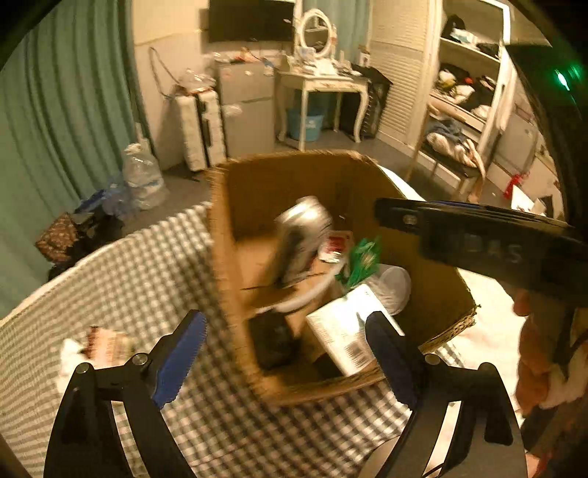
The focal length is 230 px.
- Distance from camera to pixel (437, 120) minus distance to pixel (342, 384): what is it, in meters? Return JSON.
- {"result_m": 0.938}
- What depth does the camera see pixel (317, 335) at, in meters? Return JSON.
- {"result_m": 0.201}
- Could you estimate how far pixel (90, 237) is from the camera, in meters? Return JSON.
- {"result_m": 1.031}
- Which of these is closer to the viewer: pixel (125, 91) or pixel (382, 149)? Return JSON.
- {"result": "pixel (125, 91)"}
